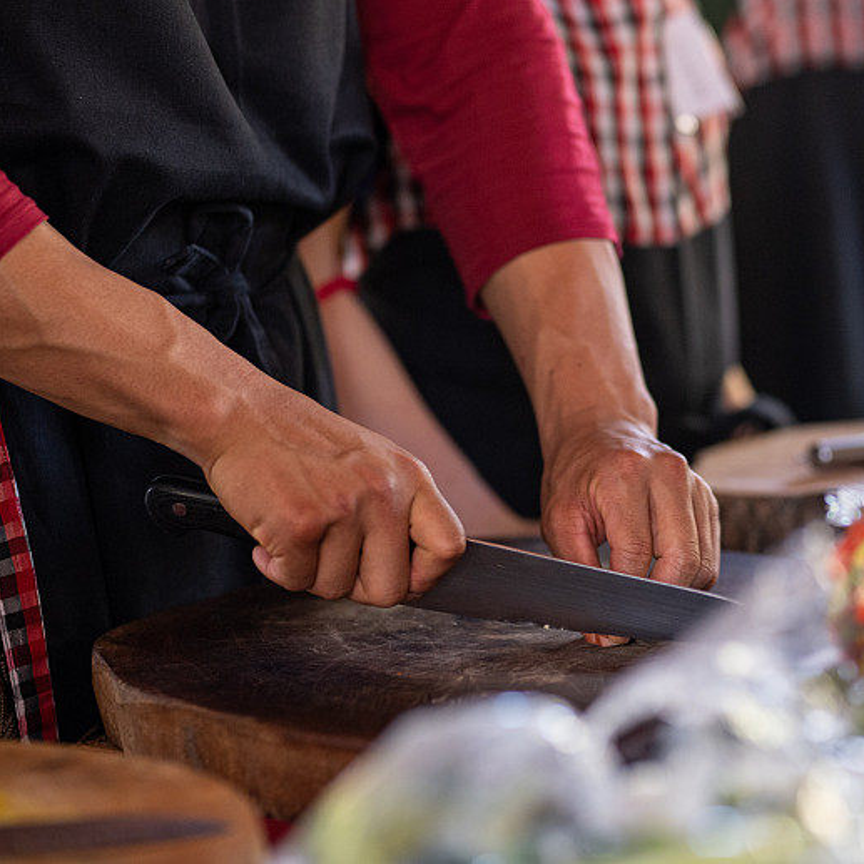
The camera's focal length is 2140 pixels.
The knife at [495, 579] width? 3.9 centimeters
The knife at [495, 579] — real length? 32.3 centimeters
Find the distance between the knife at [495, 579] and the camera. 115.4 centimeters
